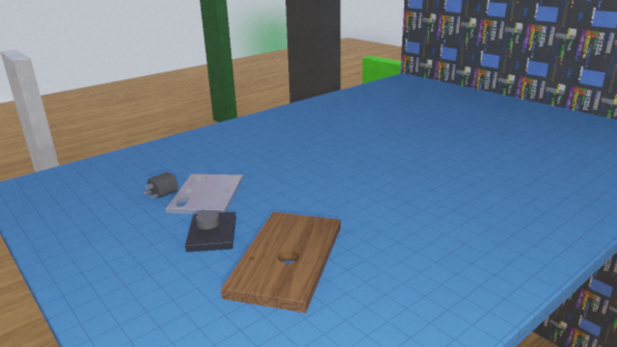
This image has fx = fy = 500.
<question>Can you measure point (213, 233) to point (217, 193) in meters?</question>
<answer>0.153</answer>
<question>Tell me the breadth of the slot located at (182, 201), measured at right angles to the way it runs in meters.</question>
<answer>0.018</answer>
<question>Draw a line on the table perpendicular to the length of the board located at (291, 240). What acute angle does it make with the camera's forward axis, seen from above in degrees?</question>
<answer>75</answer>
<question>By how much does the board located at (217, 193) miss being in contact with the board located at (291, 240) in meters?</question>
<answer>0.093</answer>
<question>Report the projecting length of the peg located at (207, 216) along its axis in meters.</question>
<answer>0.015</answer>
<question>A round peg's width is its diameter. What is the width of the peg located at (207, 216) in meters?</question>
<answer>0.037</answer>
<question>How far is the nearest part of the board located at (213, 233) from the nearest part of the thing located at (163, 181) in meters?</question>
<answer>0.113</answer>
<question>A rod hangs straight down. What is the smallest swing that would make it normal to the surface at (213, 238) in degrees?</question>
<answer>1</answer>
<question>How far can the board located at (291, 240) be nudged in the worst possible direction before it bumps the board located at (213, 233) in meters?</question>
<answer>0.034</answer>
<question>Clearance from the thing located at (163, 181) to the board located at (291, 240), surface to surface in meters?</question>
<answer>0.226</answer>
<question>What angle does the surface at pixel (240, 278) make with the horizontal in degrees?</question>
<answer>0</answer>
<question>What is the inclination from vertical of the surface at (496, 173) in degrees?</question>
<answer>90</answer>
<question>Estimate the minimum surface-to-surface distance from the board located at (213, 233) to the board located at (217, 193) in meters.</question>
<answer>0.014</answer>
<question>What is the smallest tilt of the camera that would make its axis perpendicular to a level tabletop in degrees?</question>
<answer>65</answer>
